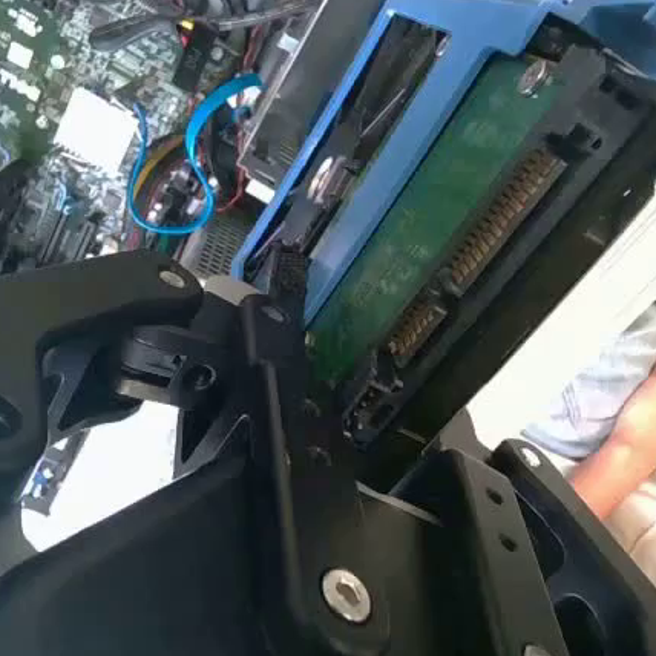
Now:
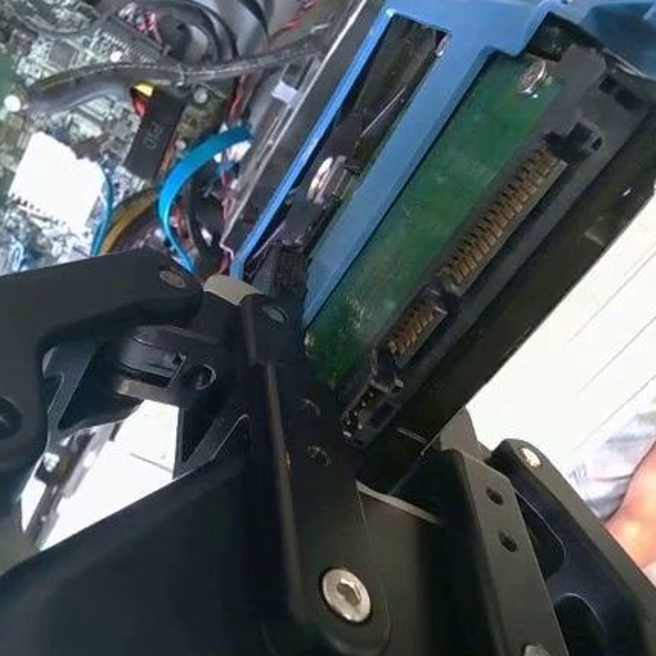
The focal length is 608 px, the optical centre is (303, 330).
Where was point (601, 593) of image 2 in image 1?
on the gripper
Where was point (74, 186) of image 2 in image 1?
[107, 137]
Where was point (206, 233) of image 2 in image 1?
[224, 172]
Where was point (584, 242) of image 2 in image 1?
on the gripper
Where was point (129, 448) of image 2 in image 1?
hidden
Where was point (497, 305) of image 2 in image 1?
on the gripper
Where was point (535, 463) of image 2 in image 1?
on the gripper
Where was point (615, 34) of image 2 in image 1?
on the gripper
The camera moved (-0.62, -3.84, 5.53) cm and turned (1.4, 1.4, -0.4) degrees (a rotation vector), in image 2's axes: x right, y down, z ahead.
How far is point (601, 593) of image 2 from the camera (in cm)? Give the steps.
In image 1: it moves with the camera, so can't triangulate
Depth ≈ 9.5 cm
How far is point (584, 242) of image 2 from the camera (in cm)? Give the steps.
In image 1: it moves with the camera, so can't triangulate
Depth ≈ 8.9 cm
